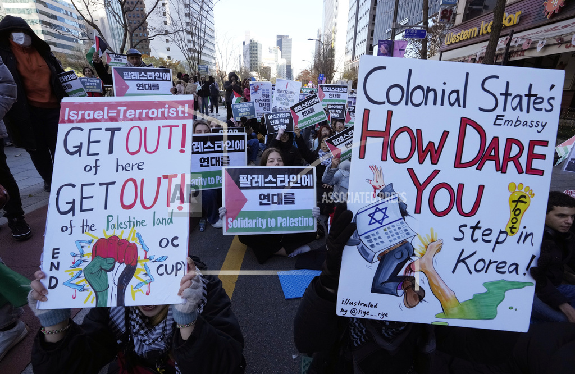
(1) Determine whether the person sitting on road at (x=276, y=239) is wider than 20 inches. Yes or no?
Solution: yes
(2) How far from the blue foam mat at (x=296, y=281) is the black glove at (x=337, y=246)? [inches]
Solution: 43.6
(3) Checking: how far is the person holding sign at (x=144, y=333) from my camera right now? [inches]
Solution: 40.2
(4) Quick one: is the protest sign at (x=450, y=191) under 50 inches wide? Yes or no?
Solution: yes
